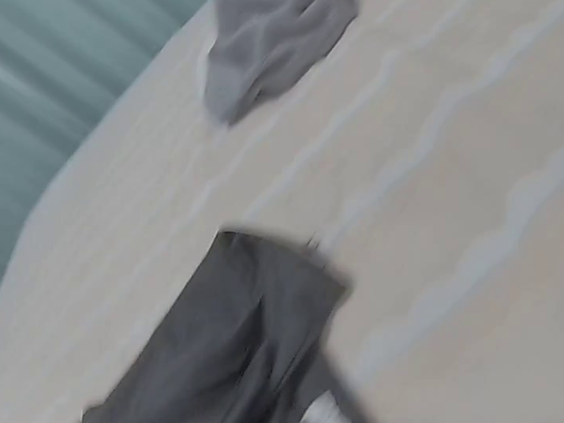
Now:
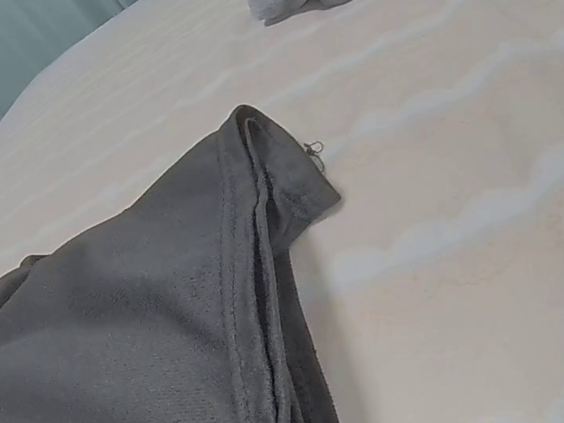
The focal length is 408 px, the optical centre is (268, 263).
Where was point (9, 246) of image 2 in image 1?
[60, 393]
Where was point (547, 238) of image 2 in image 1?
[536, 268]
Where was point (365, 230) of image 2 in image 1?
[383, 305]
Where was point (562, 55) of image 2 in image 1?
[498, 84]
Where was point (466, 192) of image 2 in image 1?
[457, 247]
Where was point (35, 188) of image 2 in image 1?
[66, 334]
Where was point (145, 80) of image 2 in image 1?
[136, 206]
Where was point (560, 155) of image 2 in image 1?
[525, 186]
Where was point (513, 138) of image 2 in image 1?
[481, 183]
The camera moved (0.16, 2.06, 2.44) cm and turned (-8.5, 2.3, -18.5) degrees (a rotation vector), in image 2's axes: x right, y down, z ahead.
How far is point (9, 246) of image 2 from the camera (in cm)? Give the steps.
Match in image 1: (60, 393)
Lens distortion: too large to triangulate
Depth ≈ 35.3 cm
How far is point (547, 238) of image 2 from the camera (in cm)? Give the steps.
Match in image 1: (536, 268)
Lens distortion: too large to triangulate
Depth ≈ 11.7 cm
